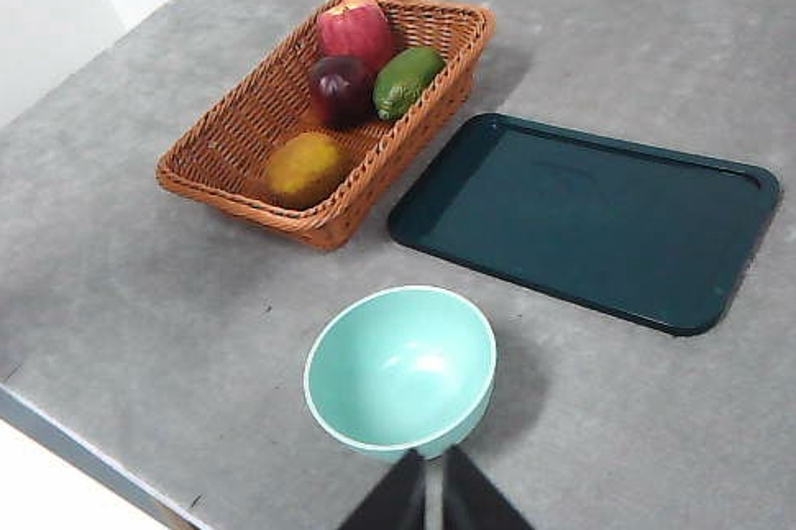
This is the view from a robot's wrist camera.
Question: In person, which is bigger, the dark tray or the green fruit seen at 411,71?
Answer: the dark tray

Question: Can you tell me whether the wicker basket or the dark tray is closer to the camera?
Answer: the dark tray

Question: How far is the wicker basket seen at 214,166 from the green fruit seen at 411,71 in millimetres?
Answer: 194 mm

